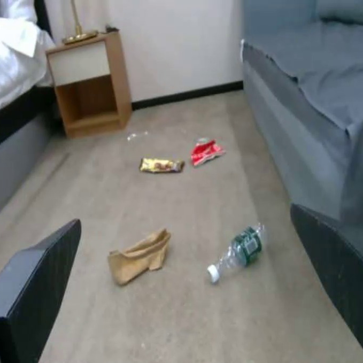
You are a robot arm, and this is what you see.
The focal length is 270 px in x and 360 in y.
Actual length of the paper bag at column 140, row 257, please. I need it in mm. Answer in a sentence.
The overall length of the paper bag at column 140, row 257 works out to 172 millimeters.
depth of the bottle at column 239, row 251
I need it in mm. Answer in a sentence.
The camera is separated from the bottle at column 239, row 251 by 669 millimeters.
What's the z-distance of the paper bag at column 140, row 257 from the camera in mm? Answer in a sentence.
Measured from the camera, the paper bag at column 140, row 257 is 747 millimeters away.
